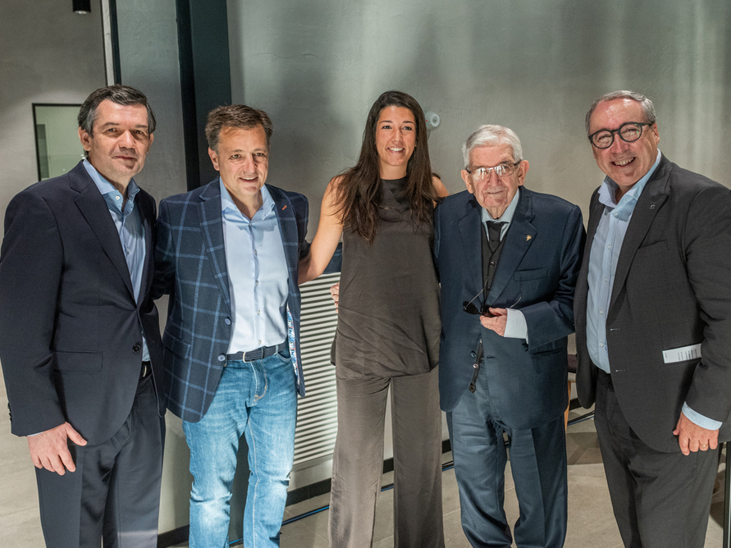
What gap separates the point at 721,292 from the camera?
1.77 metres

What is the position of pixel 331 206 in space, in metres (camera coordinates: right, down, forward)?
(-0.14, -0.28, 2.51)

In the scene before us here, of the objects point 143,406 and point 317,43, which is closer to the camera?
point 143,406

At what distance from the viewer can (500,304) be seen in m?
2.30

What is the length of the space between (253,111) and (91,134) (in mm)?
571

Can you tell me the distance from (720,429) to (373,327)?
4.13 feet

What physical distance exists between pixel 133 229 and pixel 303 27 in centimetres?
154

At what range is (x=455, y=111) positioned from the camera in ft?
12.2

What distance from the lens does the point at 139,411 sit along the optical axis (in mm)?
2109

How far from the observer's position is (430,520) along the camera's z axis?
2.65 m

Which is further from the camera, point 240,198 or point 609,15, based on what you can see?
point 609,15

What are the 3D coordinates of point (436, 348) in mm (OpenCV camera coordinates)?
(297, 308, 2527)

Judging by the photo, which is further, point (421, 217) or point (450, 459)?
point (450, 459)

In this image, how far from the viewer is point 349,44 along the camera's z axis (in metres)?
3.24

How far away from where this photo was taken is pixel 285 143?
3120 mm

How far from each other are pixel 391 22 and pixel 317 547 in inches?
111

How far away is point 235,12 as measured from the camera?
2.89m

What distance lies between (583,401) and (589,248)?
56cm

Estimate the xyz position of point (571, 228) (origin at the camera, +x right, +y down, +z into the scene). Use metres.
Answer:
(0.78, -0.17, 2.29)

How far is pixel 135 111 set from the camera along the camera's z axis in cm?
203

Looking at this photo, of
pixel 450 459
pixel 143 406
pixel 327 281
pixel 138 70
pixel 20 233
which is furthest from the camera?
pixel 450 459

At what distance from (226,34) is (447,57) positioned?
4.61 feet

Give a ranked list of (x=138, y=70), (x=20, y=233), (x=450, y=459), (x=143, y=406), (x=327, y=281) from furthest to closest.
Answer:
(x=450, y=459)
(x=327, y=281)
(x=138, y=70)
(x=143, y=406)
(x=20, y=233)
